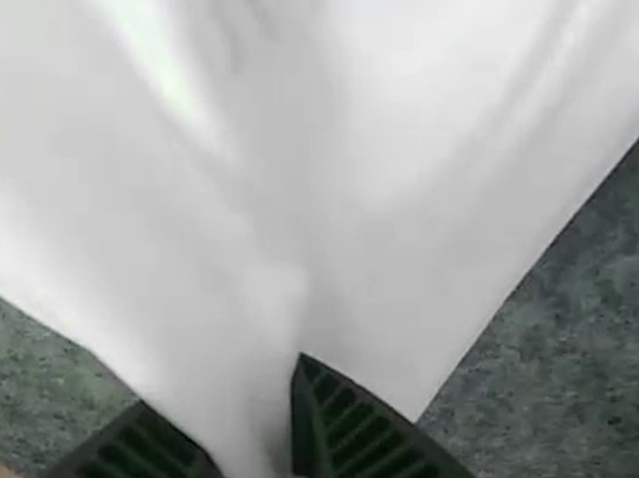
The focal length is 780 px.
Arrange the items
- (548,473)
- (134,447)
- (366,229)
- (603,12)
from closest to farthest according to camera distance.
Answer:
(134,447) < (603,12) < (366,229) < (548,473)

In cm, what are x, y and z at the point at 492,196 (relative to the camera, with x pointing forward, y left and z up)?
(14.9, -3.3, 0.8)

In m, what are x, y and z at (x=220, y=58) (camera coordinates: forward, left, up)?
(0.143, 0.018, 0.033)

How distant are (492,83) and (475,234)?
3.1 centimetres

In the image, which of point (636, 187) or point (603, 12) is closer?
point (603, 12)

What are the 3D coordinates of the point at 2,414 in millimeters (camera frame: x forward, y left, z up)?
(213, 86, -48)

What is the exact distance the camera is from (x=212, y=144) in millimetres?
148

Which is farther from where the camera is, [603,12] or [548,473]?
[548,473]

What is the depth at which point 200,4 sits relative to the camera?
0.454ft

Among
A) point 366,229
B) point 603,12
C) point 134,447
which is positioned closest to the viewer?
point 134,447

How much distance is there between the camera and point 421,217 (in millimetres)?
153

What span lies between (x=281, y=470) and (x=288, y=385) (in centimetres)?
1.4

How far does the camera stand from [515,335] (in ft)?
0.595

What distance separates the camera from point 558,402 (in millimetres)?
190

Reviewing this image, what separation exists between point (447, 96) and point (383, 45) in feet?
0.048

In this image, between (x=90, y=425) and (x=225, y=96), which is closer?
(x=225, y=96)

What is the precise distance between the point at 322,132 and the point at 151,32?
0.036 m

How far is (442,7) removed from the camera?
13.5cm

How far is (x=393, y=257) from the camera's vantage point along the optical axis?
15.8cm

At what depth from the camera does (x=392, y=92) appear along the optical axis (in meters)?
0.143

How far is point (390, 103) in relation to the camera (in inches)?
5.67
